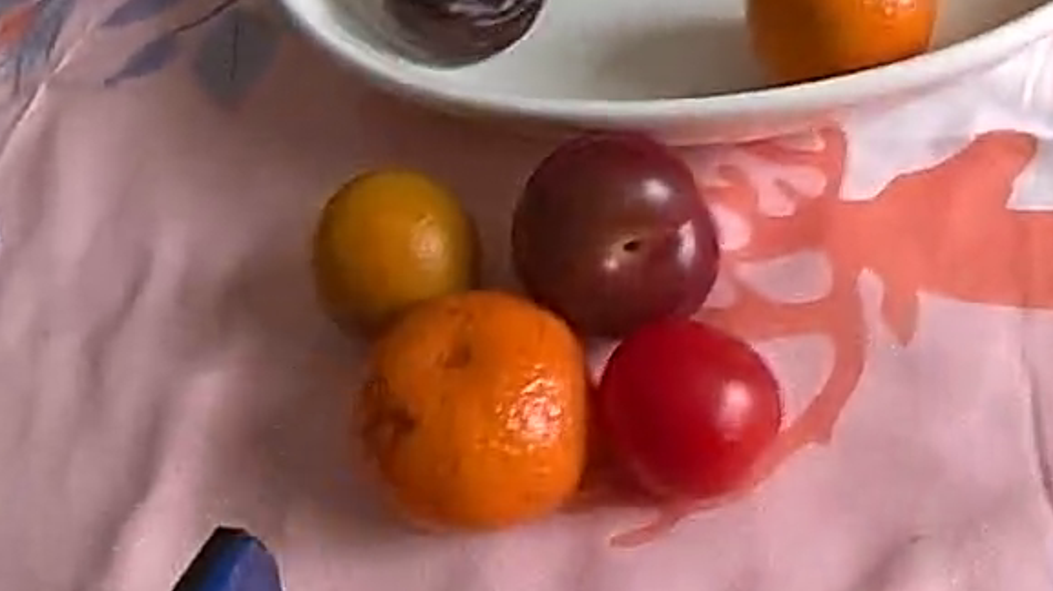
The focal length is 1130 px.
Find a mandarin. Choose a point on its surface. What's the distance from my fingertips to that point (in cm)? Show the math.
Where the fingertips would meet: at (690, 549), depth ≈ 12.9 cm
Mandarin: at (475, 409), depth ≈ 18.3 cm
Forward = object depth − fingertip depth = 18.3 − 12.9 = 5.4 cm
Right of the fingertips ≈ -3.5 cm
Down from the fingertips ≈ -0.8 cm
Straight-line distance = √(forward² + right² + down²) = √(5.4² + (-3.5)² + (-0.8)²) = 6.5 cm
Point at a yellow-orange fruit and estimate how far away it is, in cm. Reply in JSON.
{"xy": [393, 248], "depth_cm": 21.1}
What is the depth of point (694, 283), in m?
0.208
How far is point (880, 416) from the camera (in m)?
0.205
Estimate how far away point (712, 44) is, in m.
0.264
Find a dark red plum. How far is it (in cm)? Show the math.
Pixel: (612, 236)
Edges: (510, 238), (718, 238)
Size in pixels = 718 − 510 = 208 px
Physical size ≈ 3.8 cm
Depth = focal length × physical size / size in pixels = 1130 × 3.8 / 208 = 20.6 cm
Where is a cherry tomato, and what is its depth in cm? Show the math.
Pixel: (690, 409)
Edges: (615, 349), (757, 474)
Size in pixels = √((757 − 615)² + (474 − 349)²) = 189 px
Physical size ≈ 3.3 cm
Depth = focal length × physical size / size in pixels = 1130 × 3.3 / 189 = 19.7 cm
